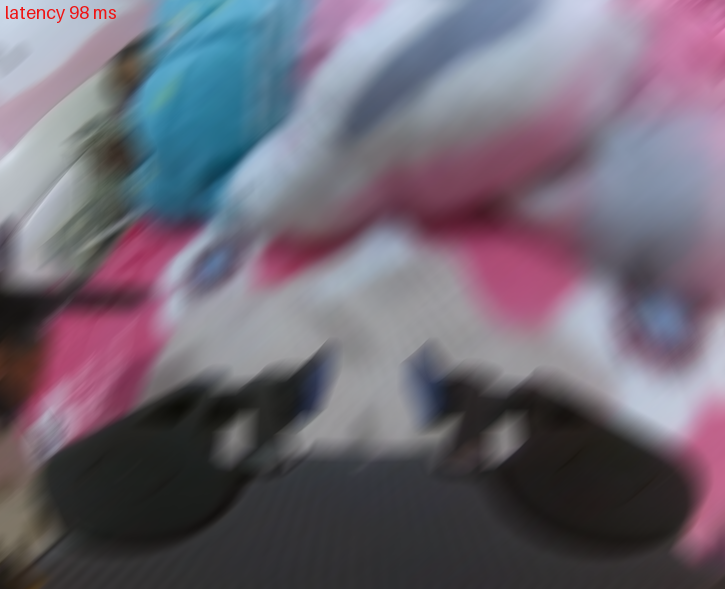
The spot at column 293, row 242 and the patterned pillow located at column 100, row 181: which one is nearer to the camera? the spot at column 293, row 242
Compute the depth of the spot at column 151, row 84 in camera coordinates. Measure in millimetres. 414 mm
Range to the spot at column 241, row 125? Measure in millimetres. 422 mm
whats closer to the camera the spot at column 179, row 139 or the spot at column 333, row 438 the spot at column 333, row 438
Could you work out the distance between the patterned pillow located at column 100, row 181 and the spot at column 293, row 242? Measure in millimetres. 620 mm
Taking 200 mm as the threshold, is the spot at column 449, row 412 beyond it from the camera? no
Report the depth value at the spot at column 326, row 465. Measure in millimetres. 57 mm
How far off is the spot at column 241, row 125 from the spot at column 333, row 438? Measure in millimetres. 417 mm
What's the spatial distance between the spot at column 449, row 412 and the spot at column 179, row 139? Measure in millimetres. 516 mm
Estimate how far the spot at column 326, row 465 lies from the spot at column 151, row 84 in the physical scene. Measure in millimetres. 625 mm
